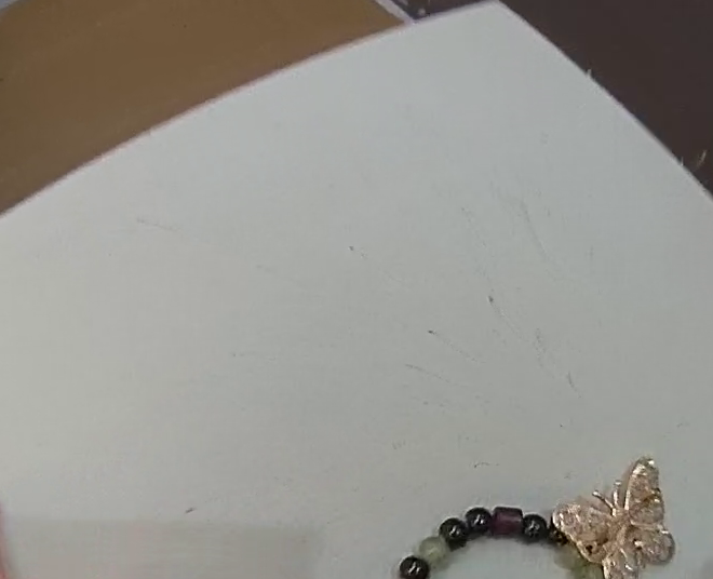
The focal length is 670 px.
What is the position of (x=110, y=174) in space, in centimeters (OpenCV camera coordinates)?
(-8.7, -4.5, 22.7)

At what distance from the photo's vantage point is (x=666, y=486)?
0.173 meters

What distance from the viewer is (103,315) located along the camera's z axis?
197mm

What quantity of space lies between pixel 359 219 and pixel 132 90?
805mm

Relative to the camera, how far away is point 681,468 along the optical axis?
0.176 metres

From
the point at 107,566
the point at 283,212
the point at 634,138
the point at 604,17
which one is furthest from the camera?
the point at 604,17

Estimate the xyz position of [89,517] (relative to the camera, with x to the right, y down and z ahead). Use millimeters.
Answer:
(-75, 58, 165)

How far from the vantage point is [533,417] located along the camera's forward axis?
18.3cm

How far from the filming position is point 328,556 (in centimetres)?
16.2

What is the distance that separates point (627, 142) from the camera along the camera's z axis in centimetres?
24.1

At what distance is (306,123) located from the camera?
0.239 meters

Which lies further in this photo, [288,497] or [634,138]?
[634,138]

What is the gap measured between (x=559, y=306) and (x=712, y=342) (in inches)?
2.15

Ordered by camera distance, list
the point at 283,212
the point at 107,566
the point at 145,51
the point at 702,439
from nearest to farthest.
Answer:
the point at 107,566, the point at 702,439, the point at 283,212, the point at 145,51

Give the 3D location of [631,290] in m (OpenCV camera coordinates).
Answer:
(0.089, -0.003, 0.207)

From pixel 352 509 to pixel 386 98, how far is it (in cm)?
15.3

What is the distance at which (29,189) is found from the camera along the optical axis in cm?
80.7

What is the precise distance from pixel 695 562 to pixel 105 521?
16.8 cm

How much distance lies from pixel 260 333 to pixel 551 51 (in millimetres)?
176

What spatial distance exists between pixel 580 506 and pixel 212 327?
117 mm

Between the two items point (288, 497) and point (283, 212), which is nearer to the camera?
point (288, 497)

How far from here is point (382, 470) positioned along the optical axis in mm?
174

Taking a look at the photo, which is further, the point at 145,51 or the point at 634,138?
the point at 145,51
